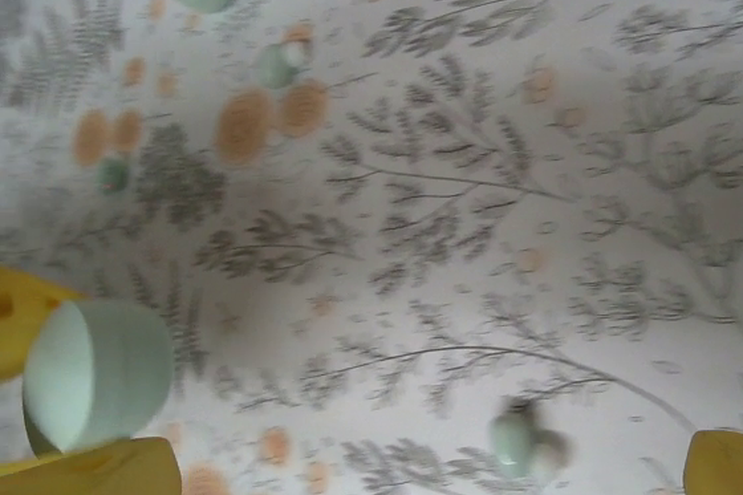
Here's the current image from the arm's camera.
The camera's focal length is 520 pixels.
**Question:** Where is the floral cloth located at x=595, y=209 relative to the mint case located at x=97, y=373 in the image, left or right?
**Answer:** right

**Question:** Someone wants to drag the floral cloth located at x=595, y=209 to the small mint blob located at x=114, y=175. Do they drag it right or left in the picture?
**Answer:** left

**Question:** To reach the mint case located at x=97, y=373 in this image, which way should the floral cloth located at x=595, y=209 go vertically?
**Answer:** down

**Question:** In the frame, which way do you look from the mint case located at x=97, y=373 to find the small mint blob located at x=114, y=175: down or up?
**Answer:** up

